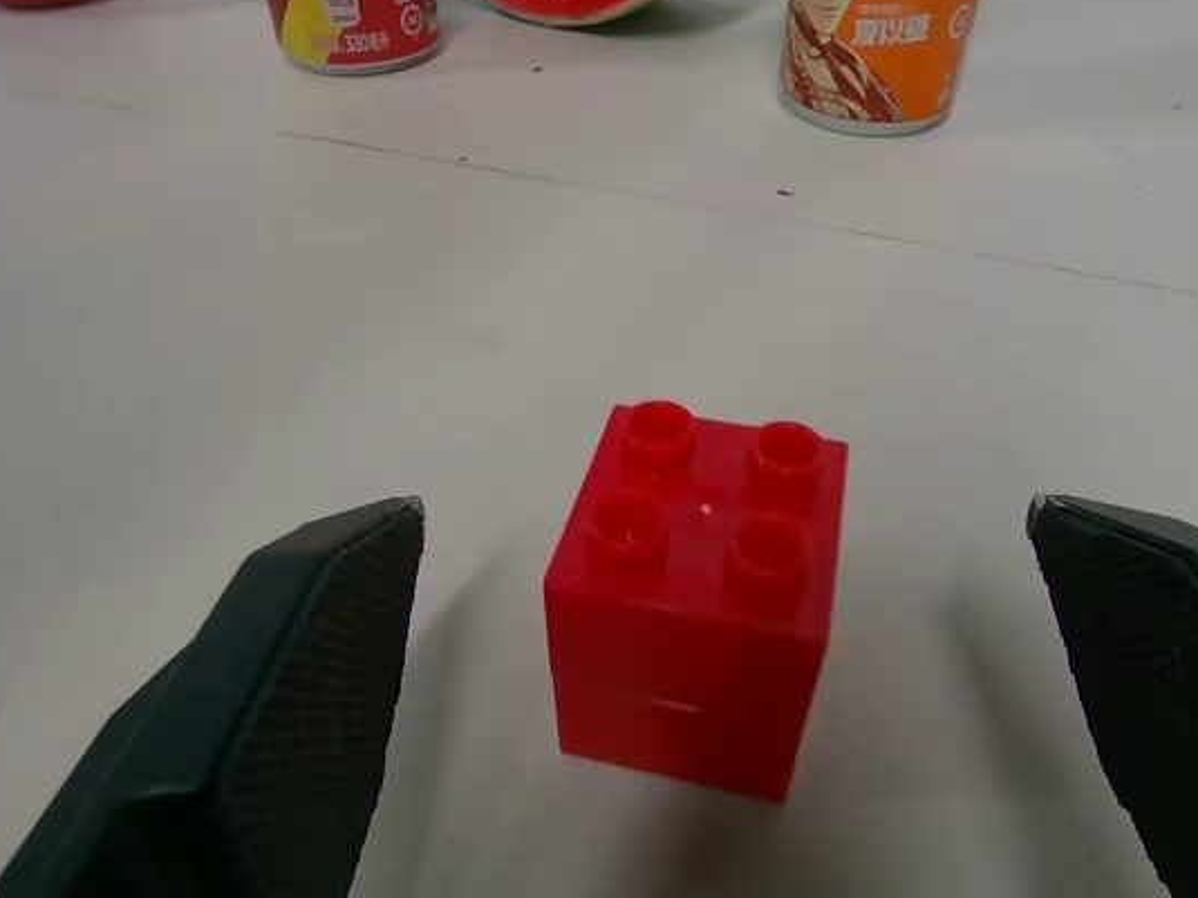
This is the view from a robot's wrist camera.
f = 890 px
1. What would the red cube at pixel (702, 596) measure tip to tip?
About 47 mm
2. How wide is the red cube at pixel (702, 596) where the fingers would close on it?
About 31 mm
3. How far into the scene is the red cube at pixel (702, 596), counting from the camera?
About 96 mm
